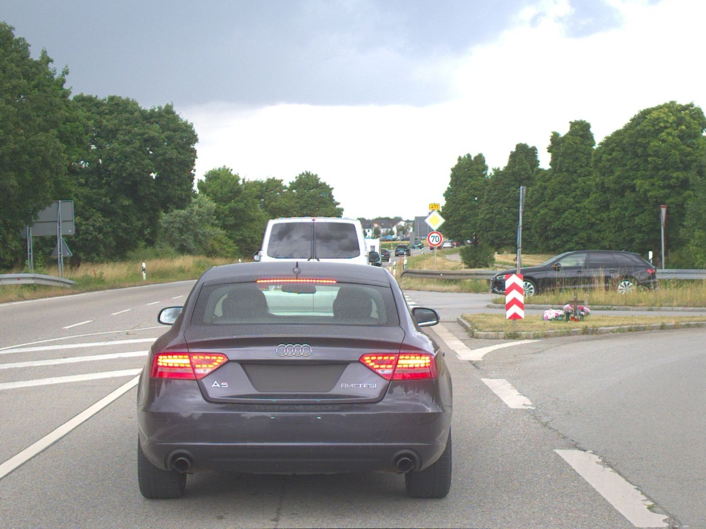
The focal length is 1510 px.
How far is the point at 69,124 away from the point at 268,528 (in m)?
47.3

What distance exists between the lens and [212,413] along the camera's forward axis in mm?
7828

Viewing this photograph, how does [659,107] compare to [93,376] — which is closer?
[93,376]

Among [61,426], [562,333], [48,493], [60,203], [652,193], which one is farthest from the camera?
[652,193]

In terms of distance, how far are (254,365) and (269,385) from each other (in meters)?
0.13

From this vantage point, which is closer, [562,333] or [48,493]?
[48,493]

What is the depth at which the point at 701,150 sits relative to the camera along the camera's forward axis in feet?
251

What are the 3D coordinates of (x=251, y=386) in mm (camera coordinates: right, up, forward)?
(-511, -611, 7613)

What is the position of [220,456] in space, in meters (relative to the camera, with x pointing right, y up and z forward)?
(-0.67, -0.97, 7.72)

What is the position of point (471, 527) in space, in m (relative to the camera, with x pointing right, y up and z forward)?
(0.64, -1.42, 8.19)

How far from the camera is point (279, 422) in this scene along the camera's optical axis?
781 cm

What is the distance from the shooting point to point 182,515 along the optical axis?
8.12m

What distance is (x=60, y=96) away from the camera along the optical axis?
5439cm

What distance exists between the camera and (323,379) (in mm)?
7856

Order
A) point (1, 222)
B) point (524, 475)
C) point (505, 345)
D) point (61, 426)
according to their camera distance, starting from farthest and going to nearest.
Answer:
point (1, 222) → point (505, 345) → point (61, 426) → point (524, 475)

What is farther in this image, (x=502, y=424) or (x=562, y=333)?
(x=562, y=333)

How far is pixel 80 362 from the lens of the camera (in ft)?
63.5

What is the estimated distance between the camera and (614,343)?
76.3 feet

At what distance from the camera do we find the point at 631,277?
3974 centimetres

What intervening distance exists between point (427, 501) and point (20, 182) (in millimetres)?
42915

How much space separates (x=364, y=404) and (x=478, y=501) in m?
1.50

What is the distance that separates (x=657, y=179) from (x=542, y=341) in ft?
180

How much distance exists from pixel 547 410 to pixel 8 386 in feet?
19.1
